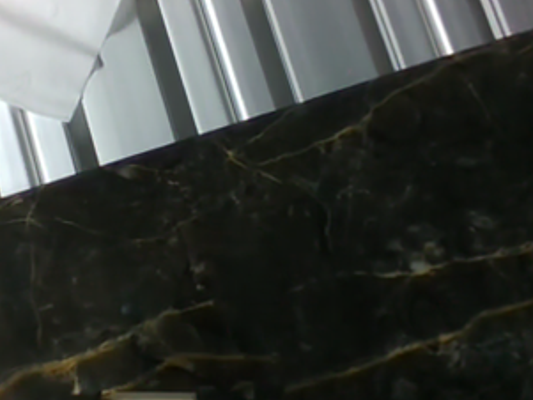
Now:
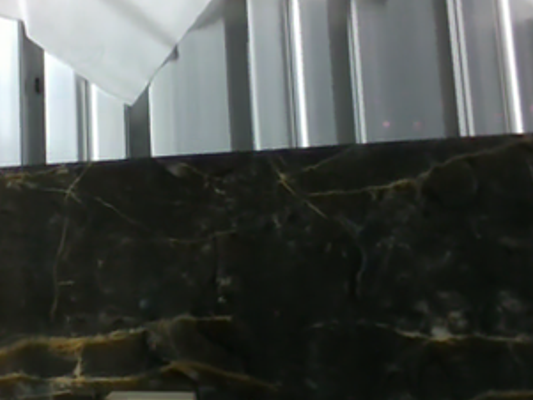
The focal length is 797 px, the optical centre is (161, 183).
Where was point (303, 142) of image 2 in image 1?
[243, 115]
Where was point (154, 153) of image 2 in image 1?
[102, 161]
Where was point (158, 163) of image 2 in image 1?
[107, 171]
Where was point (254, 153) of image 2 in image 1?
[197, 137]
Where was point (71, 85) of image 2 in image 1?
[8, 118]
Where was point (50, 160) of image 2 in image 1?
[3, 193]
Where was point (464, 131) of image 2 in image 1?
[397, 66]
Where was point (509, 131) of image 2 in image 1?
[439, 55]
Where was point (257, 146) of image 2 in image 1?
[199, 130]
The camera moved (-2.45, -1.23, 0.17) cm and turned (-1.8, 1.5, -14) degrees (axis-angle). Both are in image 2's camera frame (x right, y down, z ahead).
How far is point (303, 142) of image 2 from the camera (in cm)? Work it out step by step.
Same point in image 1: (243, 115)
Lens distortion: small
Without the rotation = (243, 115) rotated by (1.8, -1.5, 14) degrees = (239, 110)
Parallax in x = 239 − 303 = -64 px
Pixels from centre = 239 − 161 = 78 px
Depth = (focal length × move right − pixels from centre × move ahead) / parallax = (797 × (-2.45) − 78 × 0.17) / (-64) = (-1952.65 − 13.26) / (-64) = -1965.91 / (-64) = 30.7 cm
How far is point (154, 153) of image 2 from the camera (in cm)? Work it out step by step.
Same point in image 1: (102, 161)
Lens distortion: small
Without the rotation = (102, 161) rotated by (1.8, -1.5, 14) degrees = (91, 120)
Parallax in x = 91 − 154 = -63 px
Pixels from centre = 91 − 161 = -70 px
Depth = (focal length × move right − pixels from centre × move ahead) / parallax = (797 × (-2.45) − (-70) × 0.17) / (-63) = (-1952.65 − (-11.9)) / (-63) = -1940.75 / (-63) = 30.8 cm
